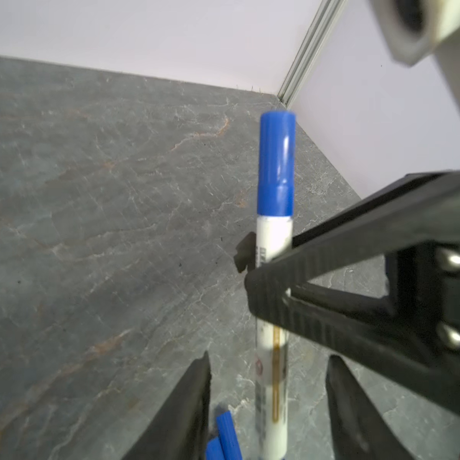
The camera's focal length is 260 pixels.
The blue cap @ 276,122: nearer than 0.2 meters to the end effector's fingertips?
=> yes
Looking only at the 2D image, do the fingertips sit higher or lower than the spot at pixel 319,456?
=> higher
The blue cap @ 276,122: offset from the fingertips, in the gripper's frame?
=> 0.006 meters to the right, 0.078 meters up, 0.034 meters forward
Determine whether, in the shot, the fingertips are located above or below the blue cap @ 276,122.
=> below
